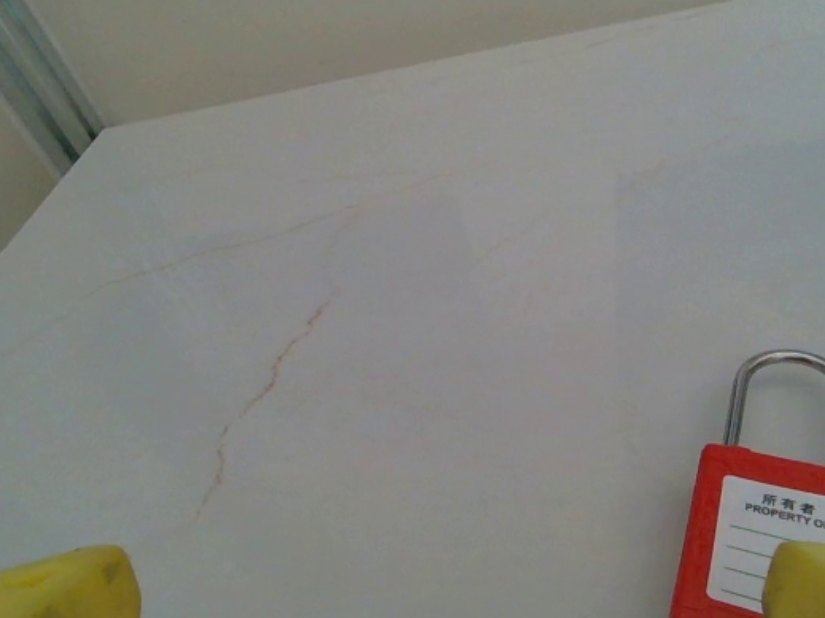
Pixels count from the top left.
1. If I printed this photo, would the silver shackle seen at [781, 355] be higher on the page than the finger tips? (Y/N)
Y
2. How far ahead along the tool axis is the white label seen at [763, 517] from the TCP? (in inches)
approximately 1.5 in
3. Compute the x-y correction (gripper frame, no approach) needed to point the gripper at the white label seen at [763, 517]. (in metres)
right: 0.070 m; down: 0.021 m
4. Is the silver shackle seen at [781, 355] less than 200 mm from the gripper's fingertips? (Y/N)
Y
